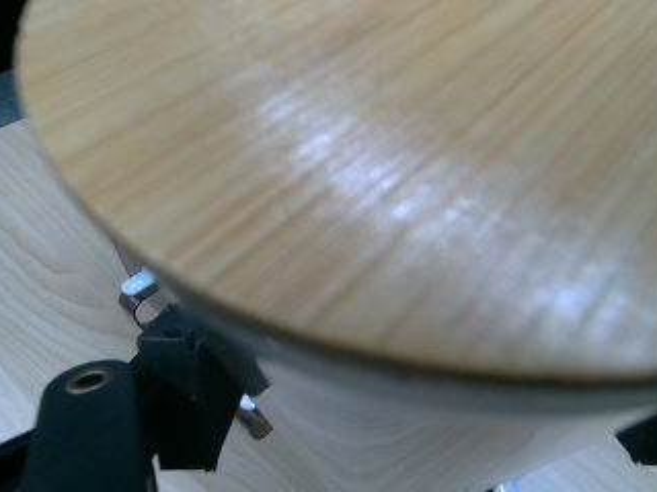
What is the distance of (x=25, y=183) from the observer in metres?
0.482

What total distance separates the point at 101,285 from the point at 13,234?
108mm

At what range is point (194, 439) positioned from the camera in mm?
77

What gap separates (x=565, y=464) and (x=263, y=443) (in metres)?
0.240

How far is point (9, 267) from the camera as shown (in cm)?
42.3

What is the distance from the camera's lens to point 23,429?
1.131 ft

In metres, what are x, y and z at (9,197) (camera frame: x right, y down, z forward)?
(-0.316, -0.048, 0.469)

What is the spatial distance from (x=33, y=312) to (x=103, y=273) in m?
0.061

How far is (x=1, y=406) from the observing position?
353 millimetres

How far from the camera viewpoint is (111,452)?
5.8 centimetres

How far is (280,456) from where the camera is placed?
1.116 ft

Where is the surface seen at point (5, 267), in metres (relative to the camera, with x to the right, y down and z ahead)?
(-0.288, 0.019, 0.422)

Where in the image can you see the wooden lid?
(444, 175)

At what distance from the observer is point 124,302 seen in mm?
294

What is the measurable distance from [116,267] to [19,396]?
0.125 metres
